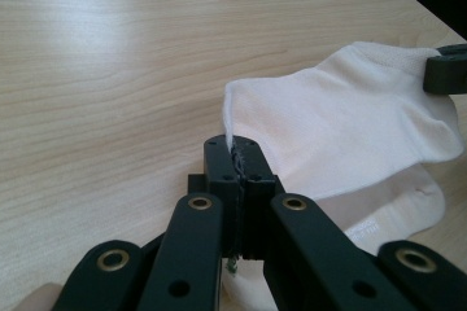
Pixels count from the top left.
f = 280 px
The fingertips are 1.7 in off the tabletop.
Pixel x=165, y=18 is 0.0 in above the tabletop.
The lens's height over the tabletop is 5.4 in.
